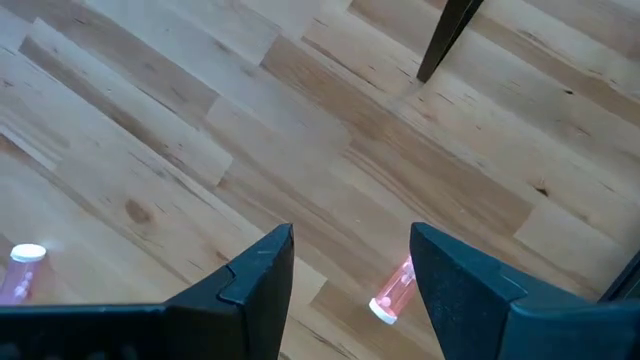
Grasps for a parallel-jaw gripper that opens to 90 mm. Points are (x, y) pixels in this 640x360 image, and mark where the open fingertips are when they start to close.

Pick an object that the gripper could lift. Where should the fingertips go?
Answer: [[373, 322], [394, 295]]

